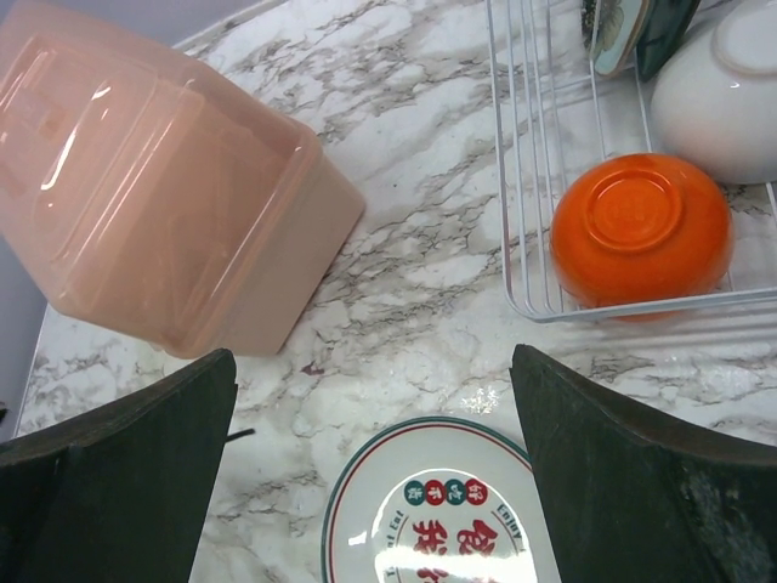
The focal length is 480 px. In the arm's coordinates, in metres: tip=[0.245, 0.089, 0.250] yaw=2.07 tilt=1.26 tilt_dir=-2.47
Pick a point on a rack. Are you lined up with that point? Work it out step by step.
Rack: at (565, 120)
Going straight down, the gripper lands at: (541, 416)
Gap right in the picture ≈ 0.050 m
Gap up in the picture ≈ 0.238 m
Picture right, in the arm's axes = (cos(yaw), sin(yaw)) = (cos(2.07), sin(2.07)) = (-0.479, 0.878)
Picture up, in the arm's axes = (-sin(yaw), cos(yaw)) = (-0.878, -0.479)
Move = gap right · picture right + gap up · picture up = 0.050 · (-0.479, 0.878) + 0.238 · (-0.878, -0.479) = (-0.233, -0.070) m
New position = tip + move = (0.245, 0.089) + (-0.233, -0.070) = (0.012, 0.019) m
Distance to move = √((-0.233)² + (-0.070)²) = 0.243 m
Lined up (within 0.02 m)? 0.243 ≥ 0.02, so no
